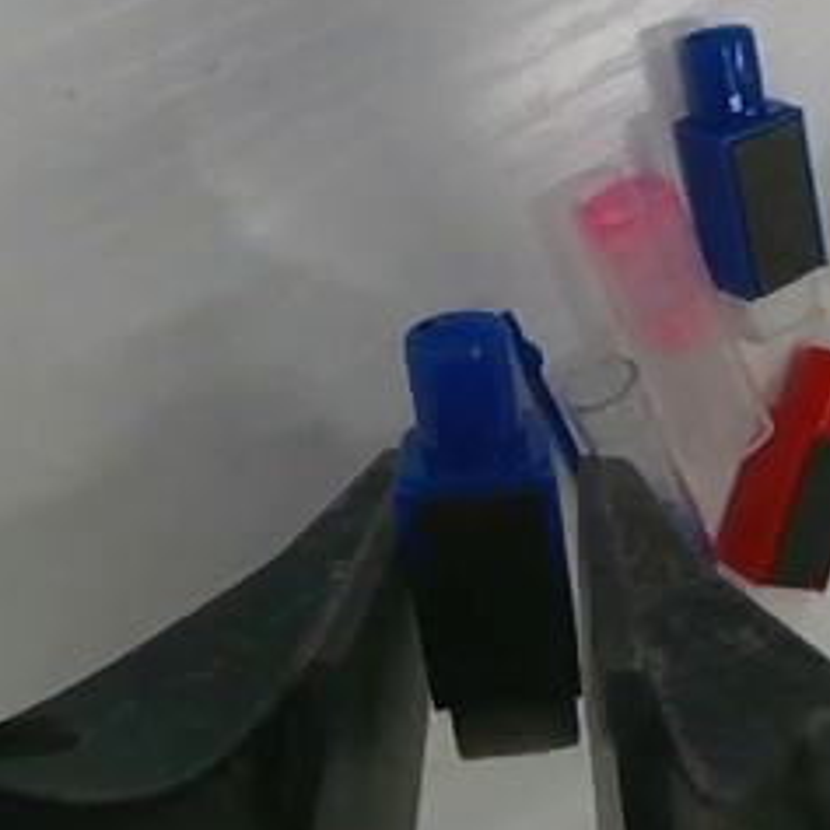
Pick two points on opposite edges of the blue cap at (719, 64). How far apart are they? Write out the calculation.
Actual span ≈ 1.1 cm
Opposite edges: (714, 30), (729, 120)
Span in the image = √((729 - 714)² + (120 - 30)²) = 91 px
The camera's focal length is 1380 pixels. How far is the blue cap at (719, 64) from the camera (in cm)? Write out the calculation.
Depth = focal length · actual span / span in the image = 1380 · 1.1 / 91 = 16.7 cm
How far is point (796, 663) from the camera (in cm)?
8.8
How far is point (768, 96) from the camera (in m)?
0.181
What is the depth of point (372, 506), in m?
0.125
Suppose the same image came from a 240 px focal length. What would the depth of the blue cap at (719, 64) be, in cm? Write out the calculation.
Depth = focal length · actual span / span in the image = 240 · 1.1 / 91 = 2.9 cm
